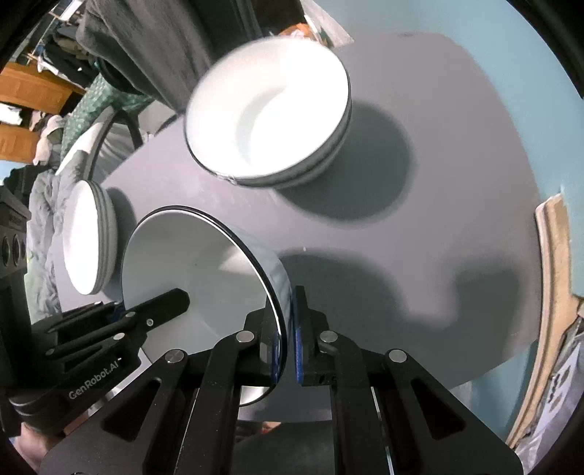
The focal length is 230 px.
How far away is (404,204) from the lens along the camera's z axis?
169 millimetres

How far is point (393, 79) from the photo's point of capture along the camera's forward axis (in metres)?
0.16

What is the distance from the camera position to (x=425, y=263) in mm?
164

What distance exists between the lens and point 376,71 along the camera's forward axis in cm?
16.8

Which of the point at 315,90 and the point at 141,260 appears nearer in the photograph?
the point at 141,260

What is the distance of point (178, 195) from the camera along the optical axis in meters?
0.23

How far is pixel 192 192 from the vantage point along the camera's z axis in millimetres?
226

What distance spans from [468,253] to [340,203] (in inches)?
5.04

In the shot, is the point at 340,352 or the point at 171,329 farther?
the point at 171,329

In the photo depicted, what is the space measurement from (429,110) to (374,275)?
16.6 cm

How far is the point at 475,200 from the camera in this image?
0.15 metres

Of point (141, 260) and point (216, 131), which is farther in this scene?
point (216, 131)

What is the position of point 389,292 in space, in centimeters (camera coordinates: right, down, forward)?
(8.9, 4.6, 17.3)

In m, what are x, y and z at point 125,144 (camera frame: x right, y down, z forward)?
(-0.862, -0.505, 0.931)

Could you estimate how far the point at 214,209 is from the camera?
218 millimetres

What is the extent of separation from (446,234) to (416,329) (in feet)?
0.29

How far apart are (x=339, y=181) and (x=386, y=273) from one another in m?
0.09

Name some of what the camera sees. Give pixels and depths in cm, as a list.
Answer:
- round grey table (420, 241): 16.5 cm
